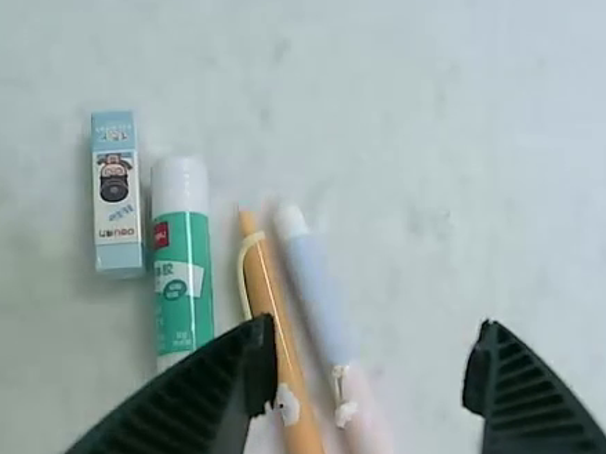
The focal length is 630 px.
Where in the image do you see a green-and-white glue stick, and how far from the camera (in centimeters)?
(182,267), 22.2 centimeters

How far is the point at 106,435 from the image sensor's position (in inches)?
3.73

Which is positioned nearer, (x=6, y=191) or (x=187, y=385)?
(x=187, y=385)

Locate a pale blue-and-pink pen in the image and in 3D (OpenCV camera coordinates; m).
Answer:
(319, 302), at (0.006, 0.029, 0.237)

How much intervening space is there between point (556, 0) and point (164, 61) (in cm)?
18.2

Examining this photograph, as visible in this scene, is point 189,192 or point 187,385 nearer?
point 187,385

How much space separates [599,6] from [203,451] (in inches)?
11.31

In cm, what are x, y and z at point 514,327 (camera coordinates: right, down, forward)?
(8.2, 3.9, 24.6)

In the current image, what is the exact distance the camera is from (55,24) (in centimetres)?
27.4

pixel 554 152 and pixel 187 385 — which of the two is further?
pixel 554 152

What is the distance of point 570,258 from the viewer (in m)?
0.26

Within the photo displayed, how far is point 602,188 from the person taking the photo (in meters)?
0.27

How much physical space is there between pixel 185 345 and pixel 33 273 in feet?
0.23

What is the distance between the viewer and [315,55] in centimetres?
27.4

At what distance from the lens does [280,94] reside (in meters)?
0.27

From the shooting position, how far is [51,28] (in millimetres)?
273

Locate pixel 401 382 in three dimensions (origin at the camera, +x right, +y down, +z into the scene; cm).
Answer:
(3.7, 5.9, 23.6)

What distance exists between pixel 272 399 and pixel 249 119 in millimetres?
156

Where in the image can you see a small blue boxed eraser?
[115, 192]

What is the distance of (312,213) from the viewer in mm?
254
